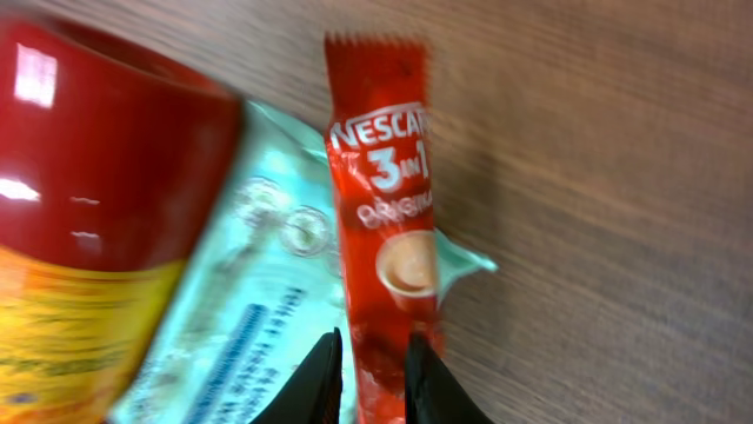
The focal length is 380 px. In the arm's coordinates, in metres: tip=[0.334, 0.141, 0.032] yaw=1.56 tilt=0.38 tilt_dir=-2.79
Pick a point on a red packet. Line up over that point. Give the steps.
Red packet: pixel (374, 140)
Spot straight below the gripper: (372, 350)
Error right in the image ≈ 0.000 m
Error up in the image ≈ 0.051 m
Image right, in the arm's axes = (cos(yaw), sin(yaw)) = (cos(1.56), sin(1.56)) = (0.011, 1.000)
Image up, in the arm's axes = (-sin(yaw), cos(yaw)) = (-1.000, 0.011)
Move = error right × image right + error up × image up = 0.000 × (0.011, 1.000) + 0.051 × (-1.000, 0.011) = (-0.051, 0.001) m
Goal = tip + move = (0.334, 0.141) + (-0.051, 0.001) = (0.283, 0.142) m
Length of the move = √((-0.051)² + 0.001²) = 0.051 m
Lined up already (within 0.02 m)? 0.051 ≥ 0.02, so no
